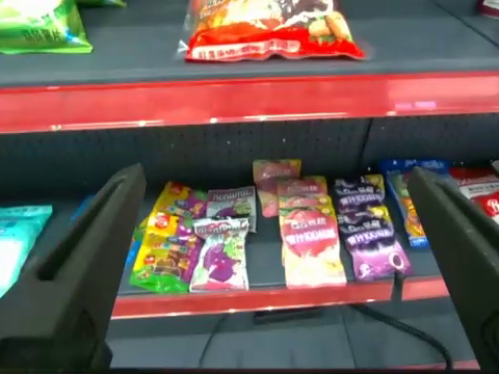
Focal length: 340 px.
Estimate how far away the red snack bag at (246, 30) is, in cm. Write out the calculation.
Actual size: about 15.5 cm
Edges: (190, 30), (349, 30)
Size in pixels = 349 - 190 = 159 px
Distance from the camera = focal length * actual size / size in pixels = 340 * 15.5 / 159 = 33.1 cm
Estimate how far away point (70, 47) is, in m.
0.35
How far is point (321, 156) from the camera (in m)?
0.78
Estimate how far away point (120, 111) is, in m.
0.31
